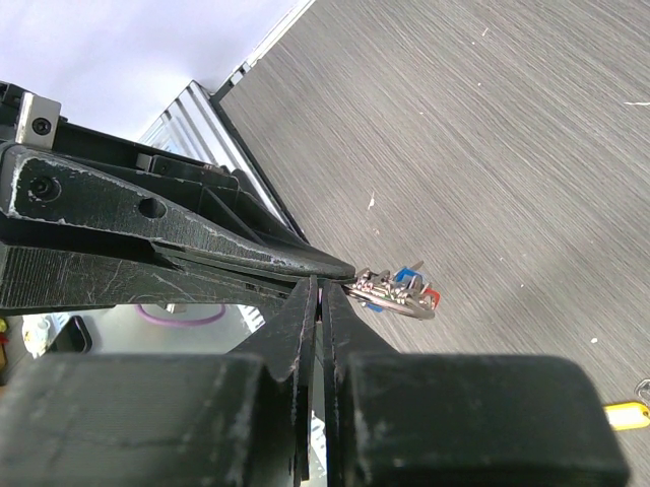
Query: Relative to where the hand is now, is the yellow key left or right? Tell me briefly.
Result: Hmm, right.
